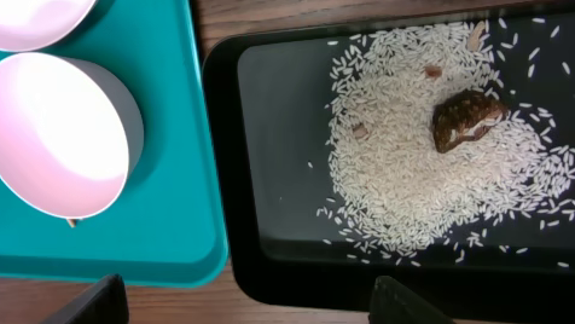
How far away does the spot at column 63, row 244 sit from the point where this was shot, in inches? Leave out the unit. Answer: 13.7
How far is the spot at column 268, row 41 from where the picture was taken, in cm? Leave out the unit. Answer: 25.0
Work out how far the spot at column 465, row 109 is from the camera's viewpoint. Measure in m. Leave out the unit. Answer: 0.230
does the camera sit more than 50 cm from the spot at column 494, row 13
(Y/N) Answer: N
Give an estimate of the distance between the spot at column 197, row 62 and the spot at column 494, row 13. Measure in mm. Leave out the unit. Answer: 176
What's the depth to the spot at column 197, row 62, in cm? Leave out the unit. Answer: 25.2
